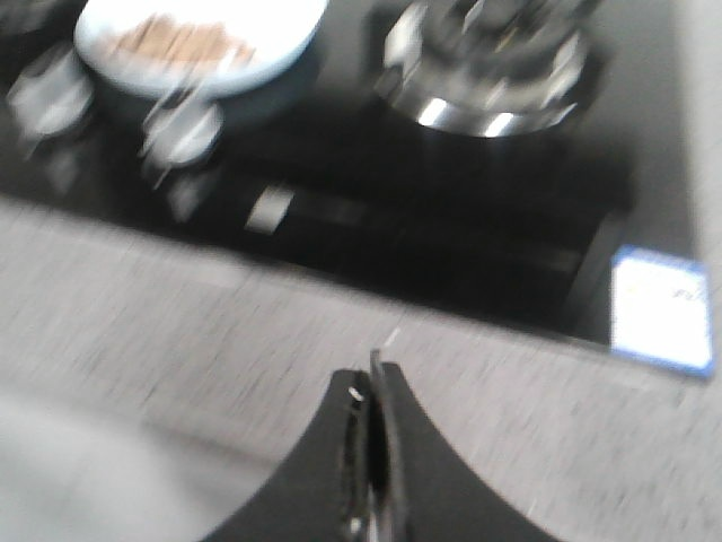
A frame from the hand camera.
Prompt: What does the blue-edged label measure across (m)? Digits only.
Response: 0.049

